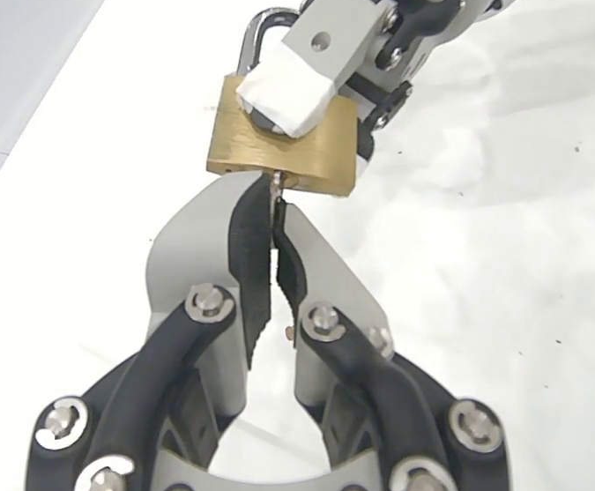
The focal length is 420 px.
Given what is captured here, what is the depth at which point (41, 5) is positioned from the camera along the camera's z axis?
1.538 m

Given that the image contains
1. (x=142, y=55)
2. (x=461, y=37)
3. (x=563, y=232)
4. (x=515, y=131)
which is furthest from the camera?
(x=142, y=55)

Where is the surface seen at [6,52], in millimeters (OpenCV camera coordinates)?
(-1097, -723, 1454)

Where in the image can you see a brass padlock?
[282,147]

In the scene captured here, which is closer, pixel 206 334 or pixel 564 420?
pixel 206 334

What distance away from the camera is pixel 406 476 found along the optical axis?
0.064 metres

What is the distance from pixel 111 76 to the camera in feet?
1.470

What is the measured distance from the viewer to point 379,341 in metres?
0.088

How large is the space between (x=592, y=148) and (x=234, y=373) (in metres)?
0.364

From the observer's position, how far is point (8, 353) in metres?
0.340

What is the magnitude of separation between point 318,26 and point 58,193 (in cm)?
36.7

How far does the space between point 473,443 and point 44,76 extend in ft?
5.620

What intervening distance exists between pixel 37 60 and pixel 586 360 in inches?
69.47

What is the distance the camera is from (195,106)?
1.358ft

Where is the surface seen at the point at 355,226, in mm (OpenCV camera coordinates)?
(46, -15, 341)

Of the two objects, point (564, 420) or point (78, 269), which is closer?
point (564, 420)

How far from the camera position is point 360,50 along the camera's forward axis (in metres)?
0.120

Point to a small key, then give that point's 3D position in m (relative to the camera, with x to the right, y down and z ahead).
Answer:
(273, 189), at (-0.007, -0.017, 0.127)

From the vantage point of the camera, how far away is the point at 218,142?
12.3 cm

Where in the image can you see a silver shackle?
(255, 35)
